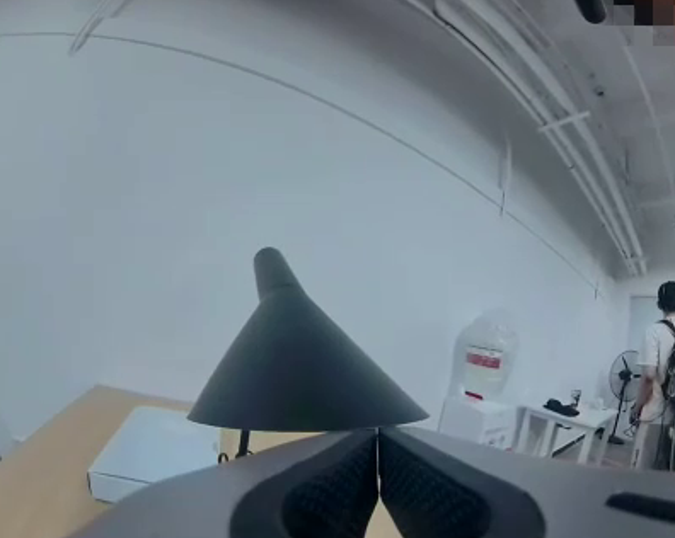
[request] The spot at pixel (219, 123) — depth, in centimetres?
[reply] The spot at pixel (219, 123) sits about 97.5 centimetres away.
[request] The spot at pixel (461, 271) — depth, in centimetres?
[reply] The spot at pixel (461, 271) sits about 137.9 centimetres away.
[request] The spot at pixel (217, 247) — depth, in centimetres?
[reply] The spot at pixel (217, 247) sits about 93.7 centimetres away.
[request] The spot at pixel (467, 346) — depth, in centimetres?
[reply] The spot at pixel (467, 346) sits about 126.3 centimetres away.
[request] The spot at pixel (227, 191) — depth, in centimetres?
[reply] The spot at pixel (227, 191) sits about 96.9 centimetres away.
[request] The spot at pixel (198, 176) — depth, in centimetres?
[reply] The spot at pixel (198, 176) sits about 93.3 centimetres away.
